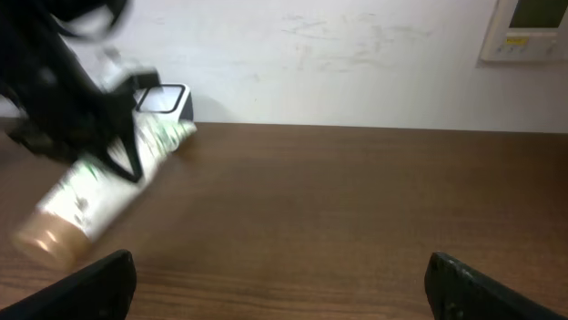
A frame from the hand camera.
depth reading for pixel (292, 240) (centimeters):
34
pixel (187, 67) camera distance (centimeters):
59
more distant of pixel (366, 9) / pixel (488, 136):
pixel (488, 136)
